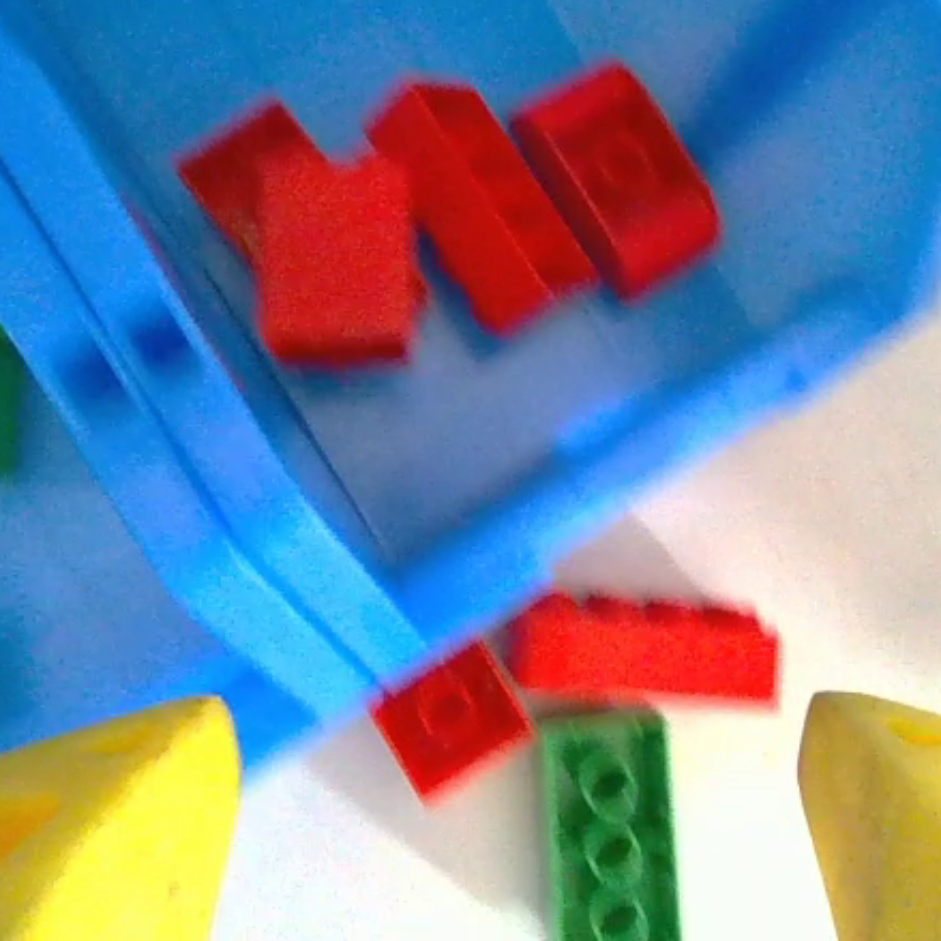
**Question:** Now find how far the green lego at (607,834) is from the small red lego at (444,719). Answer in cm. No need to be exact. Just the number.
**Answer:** 5

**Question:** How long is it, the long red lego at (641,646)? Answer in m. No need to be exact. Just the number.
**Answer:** 0.07

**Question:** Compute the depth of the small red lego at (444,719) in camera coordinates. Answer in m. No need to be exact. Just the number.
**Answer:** 0.20

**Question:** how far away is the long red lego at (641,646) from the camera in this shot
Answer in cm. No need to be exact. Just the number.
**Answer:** 20

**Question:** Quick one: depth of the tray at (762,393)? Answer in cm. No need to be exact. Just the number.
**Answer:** 19

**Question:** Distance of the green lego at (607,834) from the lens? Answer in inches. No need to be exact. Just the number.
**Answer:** 8

